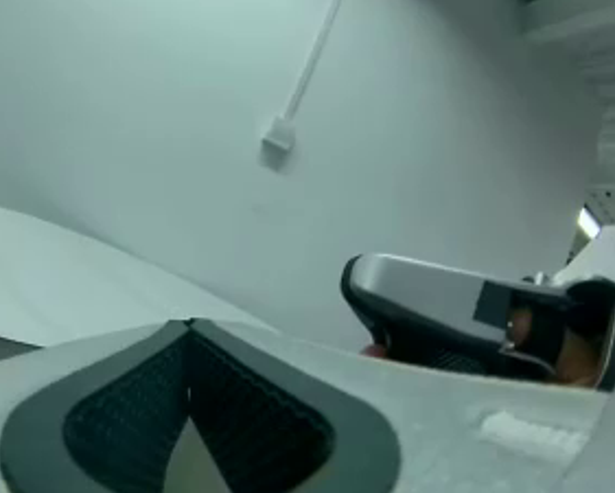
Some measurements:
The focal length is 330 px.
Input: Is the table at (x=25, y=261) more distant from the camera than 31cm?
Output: yep
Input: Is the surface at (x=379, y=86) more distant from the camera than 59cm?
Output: yep
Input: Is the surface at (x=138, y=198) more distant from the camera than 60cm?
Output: yep
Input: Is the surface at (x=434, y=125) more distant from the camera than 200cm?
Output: nope
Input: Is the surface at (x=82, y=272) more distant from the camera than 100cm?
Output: nope
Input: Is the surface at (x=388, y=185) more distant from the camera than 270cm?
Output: nope
